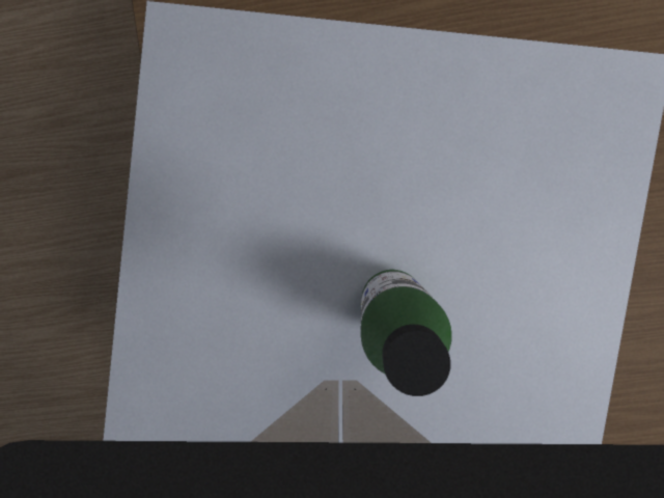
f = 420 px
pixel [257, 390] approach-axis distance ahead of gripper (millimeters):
212
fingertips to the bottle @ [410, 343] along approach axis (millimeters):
66
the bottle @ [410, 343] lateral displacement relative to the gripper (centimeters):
3.1 right
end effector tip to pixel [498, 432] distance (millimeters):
287
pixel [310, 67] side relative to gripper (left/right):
left
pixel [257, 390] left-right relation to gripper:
left
